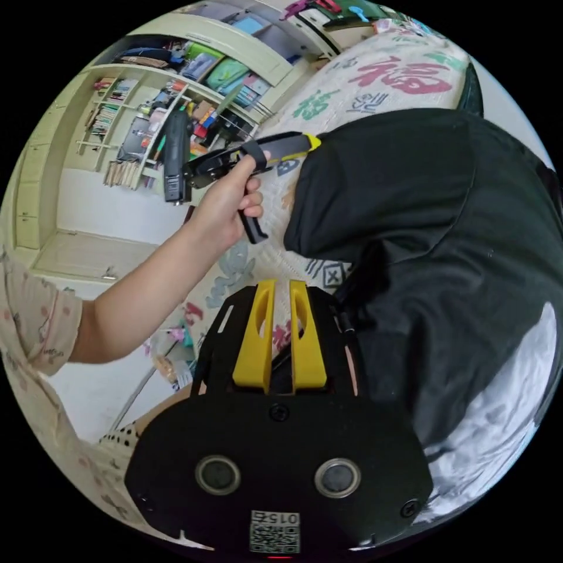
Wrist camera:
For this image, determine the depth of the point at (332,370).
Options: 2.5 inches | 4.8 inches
2.5 inches
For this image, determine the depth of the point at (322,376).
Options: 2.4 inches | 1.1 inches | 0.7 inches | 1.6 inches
2.4 inches
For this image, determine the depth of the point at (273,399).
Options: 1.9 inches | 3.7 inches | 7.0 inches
1.9 inches
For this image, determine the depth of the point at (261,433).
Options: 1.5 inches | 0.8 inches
1.5 inches
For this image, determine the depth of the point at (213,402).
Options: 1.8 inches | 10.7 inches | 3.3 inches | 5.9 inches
1.8 inches
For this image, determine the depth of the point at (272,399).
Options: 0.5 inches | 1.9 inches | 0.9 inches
1.9 inches
